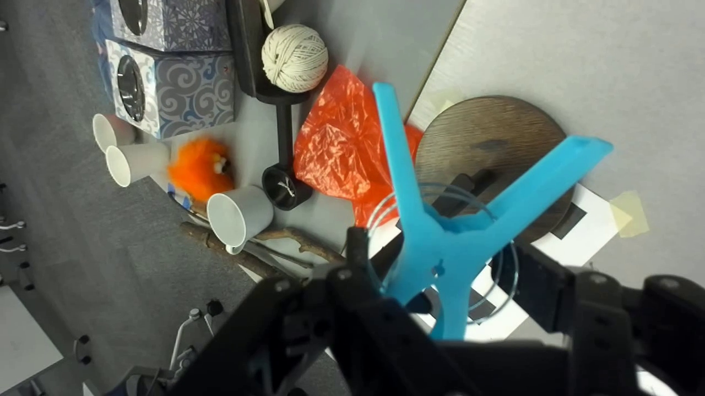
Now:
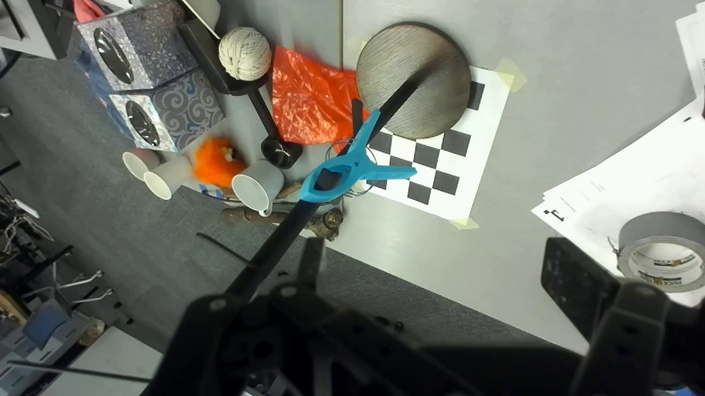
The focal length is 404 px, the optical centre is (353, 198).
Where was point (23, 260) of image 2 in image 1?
out of view
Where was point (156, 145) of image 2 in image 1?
[137, 120]
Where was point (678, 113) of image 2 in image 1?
out of view
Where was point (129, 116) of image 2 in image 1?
[118, 74]
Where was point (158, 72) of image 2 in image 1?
[178, 36]
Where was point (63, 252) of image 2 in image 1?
out of view
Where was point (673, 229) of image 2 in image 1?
out of view
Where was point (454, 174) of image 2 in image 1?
[491, 300]
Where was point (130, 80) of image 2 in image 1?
[139, 31]
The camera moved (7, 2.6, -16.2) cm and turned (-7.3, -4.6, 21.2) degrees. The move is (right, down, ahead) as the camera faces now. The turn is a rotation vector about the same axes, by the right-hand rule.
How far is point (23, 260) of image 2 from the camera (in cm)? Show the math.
In image 1: out of view, so can't triangulate
Depth ~ 475.3 cm
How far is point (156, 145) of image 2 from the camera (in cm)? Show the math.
In image 1: (137, 120)
Lens distortion: small
Corrected for the turn = (137, 120) rotated by (7.3, 4.6, -21.2) degrees = (150, 148)
Shift in x = 150 - 156 = -6 px, too small to triangulate
Depth ~ 75.9 cm
